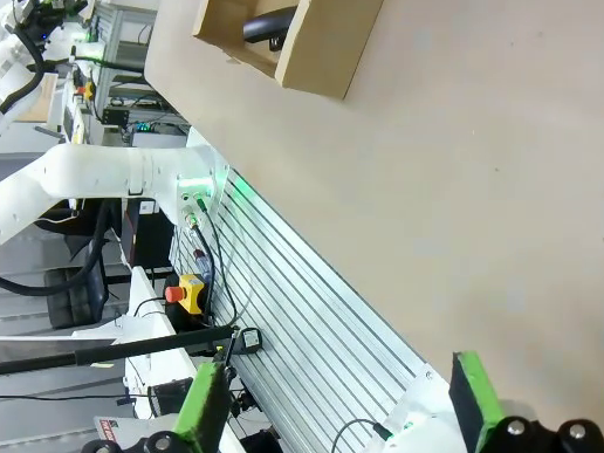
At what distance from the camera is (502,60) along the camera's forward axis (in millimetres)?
294

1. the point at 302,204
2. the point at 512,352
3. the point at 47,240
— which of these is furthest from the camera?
the point at 47,240

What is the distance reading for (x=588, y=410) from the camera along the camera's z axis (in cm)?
24.4

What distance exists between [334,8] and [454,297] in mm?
285

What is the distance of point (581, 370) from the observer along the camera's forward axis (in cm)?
25.2

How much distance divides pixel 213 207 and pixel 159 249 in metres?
1.539

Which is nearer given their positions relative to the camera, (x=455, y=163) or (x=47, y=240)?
(x=455, y=163)

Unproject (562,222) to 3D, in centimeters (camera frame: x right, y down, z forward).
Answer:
(18.8, -0.4, 26.6)

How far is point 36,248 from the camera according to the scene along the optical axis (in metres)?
3.771

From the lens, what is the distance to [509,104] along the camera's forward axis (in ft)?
0.962

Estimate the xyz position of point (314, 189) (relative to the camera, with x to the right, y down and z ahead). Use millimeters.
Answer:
(14, -43, 481)

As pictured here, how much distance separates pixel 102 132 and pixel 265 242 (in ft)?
5.919

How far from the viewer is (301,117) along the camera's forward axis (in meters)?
0.495

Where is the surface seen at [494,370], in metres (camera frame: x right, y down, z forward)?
(0.159, 0.118, 0.311)

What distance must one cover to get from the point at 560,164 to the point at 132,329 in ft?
3.347

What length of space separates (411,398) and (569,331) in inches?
12.33

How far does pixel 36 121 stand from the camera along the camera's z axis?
105.88 inches

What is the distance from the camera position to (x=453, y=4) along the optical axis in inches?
12.69

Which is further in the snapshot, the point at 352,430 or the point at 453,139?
the point at 352,430

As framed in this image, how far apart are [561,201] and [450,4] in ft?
0.650

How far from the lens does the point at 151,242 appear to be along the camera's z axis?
229.5 centimetres

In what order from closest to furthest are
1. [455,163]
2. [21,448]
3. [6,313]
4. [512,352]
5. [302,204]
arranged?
[512,352] < [455,163] < [302,204] < [21,448] < [6,313]

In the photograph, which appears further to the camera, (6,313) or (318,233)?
(6,313)
